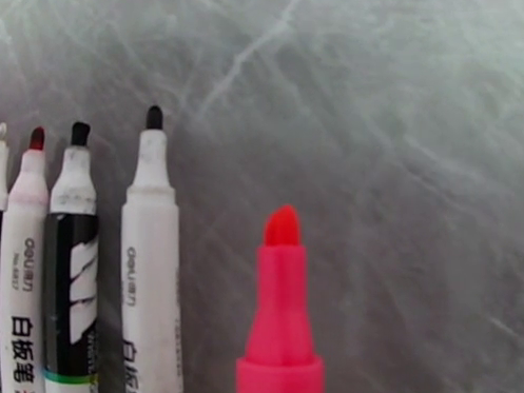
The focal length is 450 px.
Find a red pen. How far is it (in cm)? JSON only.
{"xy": [278, 371], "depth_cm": 6.7}
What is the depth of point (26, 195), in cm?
10.4
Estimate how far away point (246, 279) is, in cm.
11.4
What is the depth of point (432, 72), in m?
0.118
